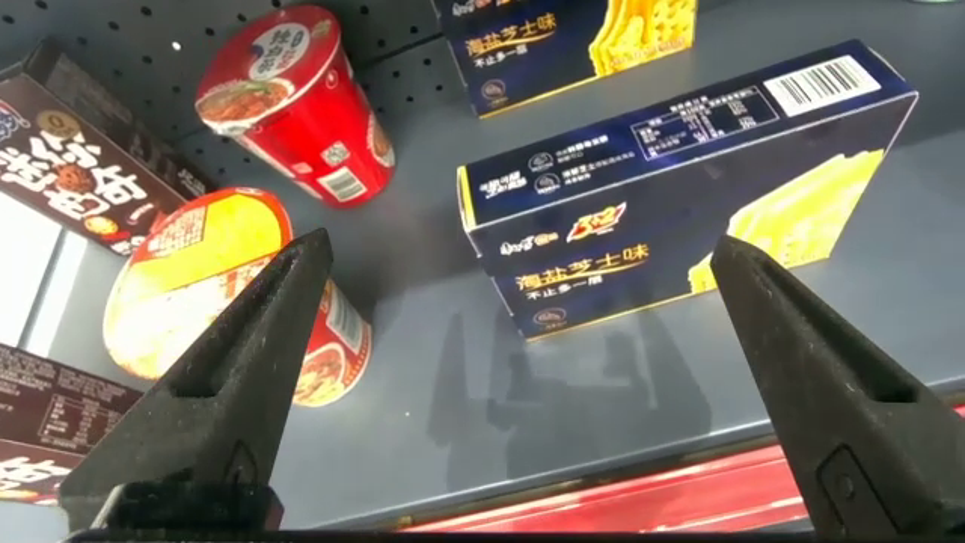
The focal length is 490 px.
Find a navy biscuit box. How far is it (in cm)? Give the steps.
Location: (680, 180)
Opposite edges: (481, 264), (901, 128)
Size in pixels = √((901 - 481)² + (264 - 128)²) = 441 px
Real size ≈ 16.6 cm
Depth = focal length · real size / size in pixels = 490 · 16.6 / 441 = 18.4 cm
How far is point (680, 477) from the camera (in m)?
0.224
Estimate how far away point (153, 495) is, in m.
0.063
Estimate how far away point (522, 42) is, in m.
0.325
